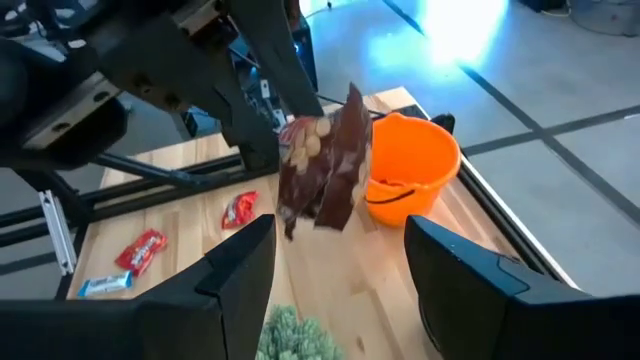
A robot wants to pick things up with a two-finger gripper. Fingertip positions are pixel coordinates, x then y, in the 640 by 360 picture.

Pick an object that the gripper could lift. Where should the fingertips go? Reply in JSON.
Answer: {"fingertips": [[219, 208], [262, 208]]}

